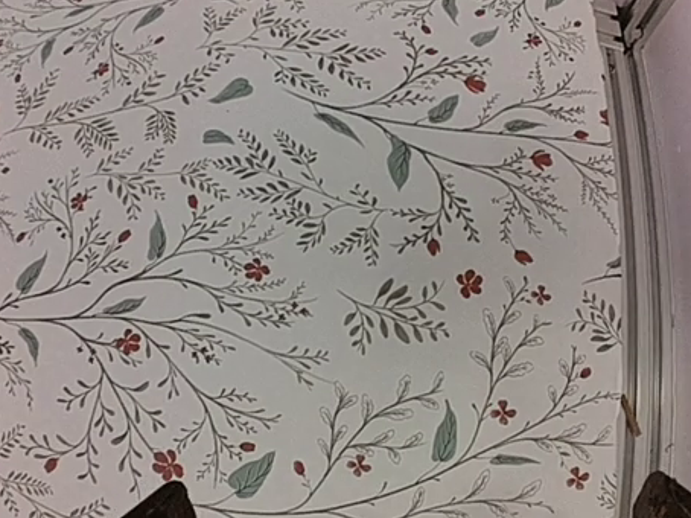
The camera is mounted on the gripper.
Q: As the wrist camera sees it, which direction, left or right, brings the gripper toward contact with the small brown strip located at (624,401)?
A: right
Q: To centre the small brown strip located at (624,401) in a zoomed-in view, which direction should the view window pan, right or left?
A: right
